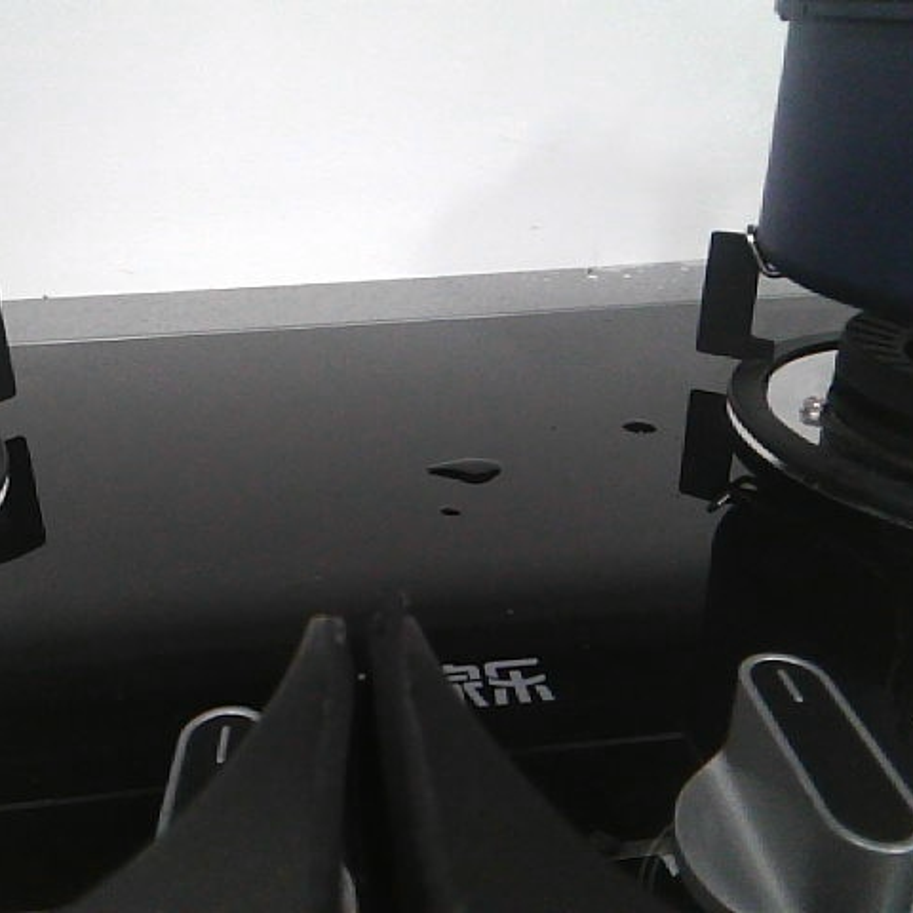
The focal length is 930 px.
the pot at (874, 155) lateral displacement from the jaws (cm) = right: 15
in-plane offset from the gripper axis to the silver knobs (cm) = right: 7 and down: 3
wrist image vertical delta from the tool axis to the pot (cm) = up: 5
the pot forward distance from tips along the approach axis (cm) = 18
